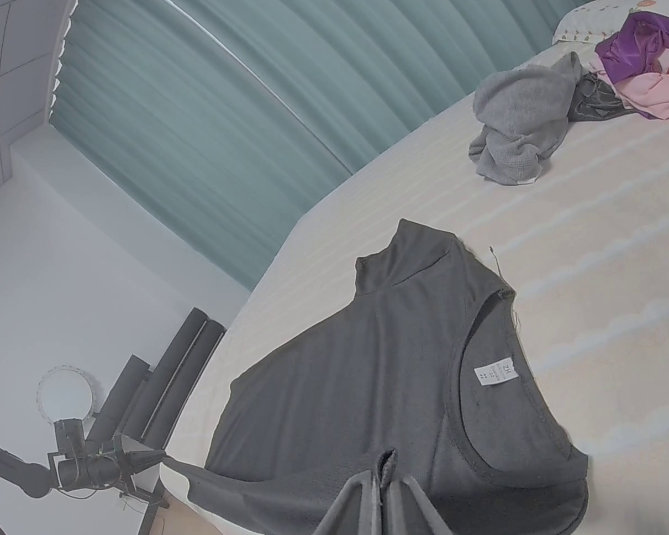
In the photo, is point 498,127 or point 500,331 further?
point 498,127

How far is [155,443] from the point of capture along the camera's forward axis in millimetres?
1665

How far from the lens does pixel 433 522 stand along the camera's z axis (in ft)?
0.158

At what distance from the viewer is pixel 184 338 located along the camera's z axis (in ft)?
7.232

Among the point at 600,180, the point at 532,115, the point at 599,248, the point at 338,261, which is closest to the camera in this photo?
the point at 599,248

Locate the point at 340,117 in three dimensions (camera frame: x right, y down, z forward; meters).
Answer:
(0.018, -0.848, 1.580)

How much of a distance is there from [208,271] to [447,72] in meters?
2.445

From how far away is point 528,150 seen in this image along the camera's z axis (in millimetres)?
319

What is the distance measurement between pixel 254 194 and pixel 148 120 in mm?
1004

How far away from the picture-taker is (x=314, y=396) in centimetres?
35.8

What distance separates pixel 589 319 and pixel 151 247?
9.323ft

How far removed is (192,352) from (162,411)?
52.8 cm

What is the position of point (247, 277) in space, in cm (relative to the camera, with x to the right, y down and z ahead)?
(-84.0, 8.3, 276.7)

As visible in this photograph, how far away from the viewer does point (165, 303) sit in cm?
229.5

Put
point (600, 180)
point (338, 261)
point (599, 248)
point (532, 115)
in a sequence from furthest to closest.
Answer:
1. point (338, 261)
2. point (532, 115)
3. point (600, 180)
4. point (599, 248)

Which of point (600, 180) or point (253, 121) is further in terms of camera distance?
point (253, 121)

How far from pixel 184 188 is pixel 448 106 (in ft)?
6.473

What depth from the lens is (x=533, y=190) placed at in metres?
0.322

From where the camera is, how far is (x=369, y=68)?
136.7 centimetres

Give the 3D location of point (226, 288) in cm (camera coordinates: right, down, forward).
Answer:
(-104.8, 18.1, 273.9)

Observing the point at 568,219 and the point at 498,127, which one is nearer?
the point at 568,219

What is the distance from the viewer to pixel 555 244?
0.240 meters

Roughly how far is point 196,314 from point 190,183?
1077mm
